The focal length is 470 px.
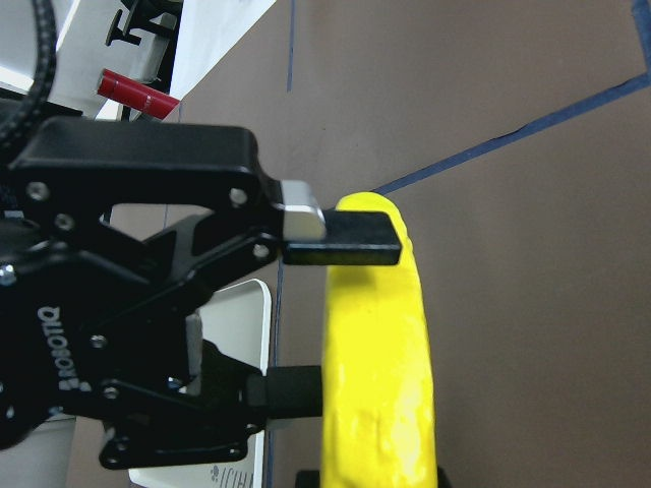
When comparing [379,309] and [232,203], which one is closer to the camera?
[232,203]

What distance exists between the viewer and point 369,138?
1.601 ft

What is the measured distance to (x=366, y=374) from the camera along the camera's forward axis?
5.22 inches

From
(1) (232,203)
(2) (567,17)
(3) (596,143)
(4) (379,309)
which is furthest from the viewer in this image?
(2) (567,17)

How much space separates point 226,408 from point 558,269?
0.234m

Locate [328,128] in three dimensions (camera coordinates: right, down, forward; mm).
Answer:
(1, -133, 550)

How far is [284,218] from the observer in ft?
0.425

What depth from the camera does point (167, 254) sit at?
0.140 meters

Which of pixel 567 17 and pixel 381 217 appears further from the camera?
pixel 567 17

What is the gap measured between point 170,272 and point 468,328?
267 millimetres

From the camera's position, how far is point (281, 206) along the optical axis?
0.128 m

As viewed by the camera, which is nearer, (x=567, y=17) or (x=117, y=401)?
(x=117, y=401)

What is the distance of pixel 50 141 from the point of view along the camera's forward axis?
120 millimetres

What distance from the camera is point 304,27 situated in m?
0.647

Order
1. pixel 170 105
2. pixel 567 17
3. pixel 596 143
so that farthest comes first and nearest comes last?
pixel 170 105
pixel 567 17
pixel 596 143

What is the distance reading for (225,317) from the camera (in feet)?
2.093

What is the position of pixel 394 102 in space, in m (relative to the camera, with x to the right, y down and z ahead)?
(0.067, -0.141, 0.471)

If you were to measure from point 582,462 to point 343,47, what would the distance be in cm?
48.2

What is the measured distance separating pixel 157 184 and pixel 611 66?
316 mm

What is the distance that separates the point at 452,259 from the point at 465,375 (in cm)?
8.9

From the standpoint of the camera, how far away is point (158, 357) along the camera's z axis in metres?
0.149

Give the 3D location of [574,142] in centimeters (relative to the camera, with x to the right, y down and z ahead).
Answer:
(16.8, -6.8, 31.8)

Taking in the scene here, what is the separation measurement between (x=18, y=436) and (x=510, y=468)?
27.8 centimetres
